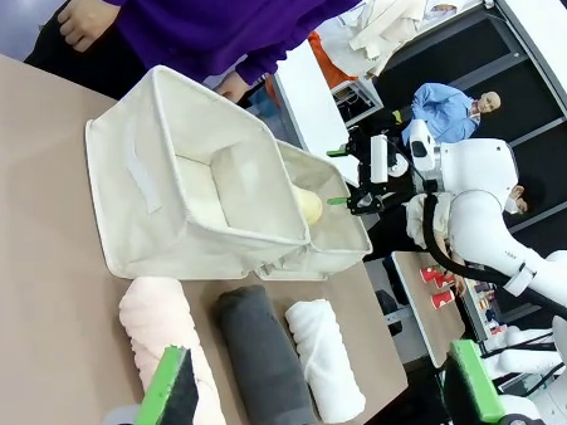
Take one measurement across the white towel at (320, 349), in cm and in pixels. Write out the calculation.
Actual span ≈ 20.6 cm
Edges: (304, 302), (346, 420)
Span in pixels = √((346 - 304)² + (420 - 302)²) = 125 px
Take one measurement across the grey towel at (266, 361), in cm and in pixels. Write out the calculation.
Actual span ≈ 8.4 cm
Edges: (234, 372), (294, 352)
Span in pixels = √((294 - 234)² + (372 - 352)²) = 63 px
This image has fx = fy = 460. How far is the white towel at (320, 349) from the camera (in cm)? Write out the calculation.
Distance from the camera = focal length · actual span / span in pixels = 460 · 20.6 / 125 = 75.8 cm
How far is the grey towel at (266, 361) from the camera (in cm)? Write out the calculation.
Distance from the camera = focal length · actual span / span in pixels = 460 · 8.4 / 63 = 61.3 cm
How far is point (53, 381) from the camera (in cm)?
35.5
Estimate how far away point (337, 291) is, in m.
1.03
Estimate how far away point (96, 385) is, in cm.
39.9
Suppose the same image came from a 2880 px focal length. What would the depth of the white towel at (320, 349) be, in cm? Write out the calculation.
Distance from the camera = focal length · actual span / span in pixels = 2880 · 20.6 / 125 = 474.6 cm
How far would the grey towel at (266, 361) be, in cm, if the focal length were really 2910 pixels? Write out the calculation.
Distance from the camera = focal length · actual span / span in pixels = 2910 · 8.4 / 63 = 388.0 cm
